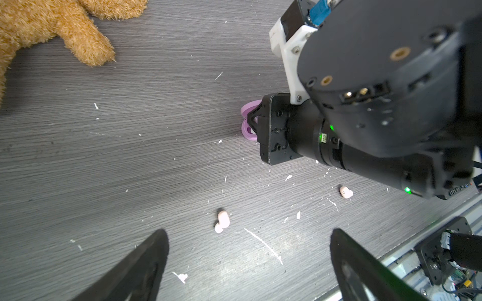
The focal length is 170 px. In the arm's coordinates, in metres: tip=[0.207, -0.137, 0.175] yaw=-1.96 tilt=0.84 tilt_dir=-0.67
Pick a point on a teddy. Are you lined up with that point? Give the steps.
Teddy: at (56, 14)
Where the gripper would land, going straight down: (211, 219)
Offset right in the image ~ -0.212 m
Offset up in the image ~ 0.230 m
Image right, in the arm's axes = (cos(yaw), sin(yaw)) = (cos(-1.96), sin(-1.96)) = (-0.379, -0.925)
Image up, in the arm's axes = (-sin(yaw), cos(yaw)) = (0.925, -0.379)
Move = offset right * image right + offset up * image up = -0.212 * (-0.379, -0.925) + 0.230 * (0.925, -0.379) = (0.293, 0.109) m
New position = tip + move = (0.207, -0.137) + (0.293, 0.109) = (0.500, -0.028) m
Distance to move = sqrt(0.293**2 + 0.109**2) = 0.313 m
Lined up (within 0.02 m)? 0.313 >= 0.02, so no
